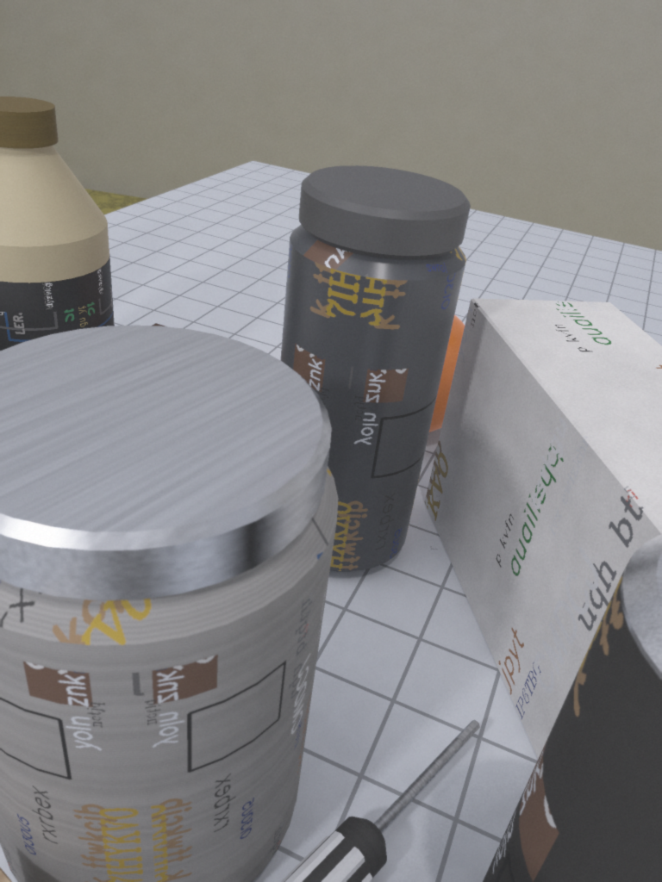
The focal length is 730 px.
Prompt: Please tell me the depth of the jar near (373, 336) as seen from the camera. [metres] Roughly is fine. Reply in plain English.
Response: The range from the camera to the jar near (373, 336) is 0.23 m.

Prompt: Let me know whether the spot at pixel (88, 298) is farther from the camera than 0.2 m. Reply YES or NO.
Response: YES.

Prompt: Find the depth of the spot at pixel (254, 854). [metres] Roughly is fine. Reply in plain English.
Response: The depth of the spot at pixel (254, 854) is 0.18 m.

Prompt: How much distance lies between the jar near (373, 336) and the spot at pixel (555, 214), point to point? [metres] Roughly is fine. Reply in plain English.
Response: distance from the jar near (373, 336) to the spot at pixel (555, 214) is roughly 3.08 m

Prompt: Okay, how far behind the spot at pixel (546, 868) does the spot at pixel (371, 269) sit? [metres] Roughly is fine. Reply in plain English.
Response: The additional distance from the camera to the spot at pixel (371, 269), beyond the spot at pixel (546, 868), is 0.09 m.

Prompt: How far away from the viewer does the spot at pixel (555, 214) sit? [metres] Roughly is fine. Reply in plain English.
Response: The camera's distance to the spot at pixel (555, 214) comes out to 3.03 m.

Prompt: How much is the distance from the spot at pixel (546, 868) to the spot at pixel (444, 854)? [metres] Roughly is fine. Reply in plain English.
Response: The segment joining the spot at pixel (546, 868) and the spot at pixel (444, 854) has a length of 0.08 m.

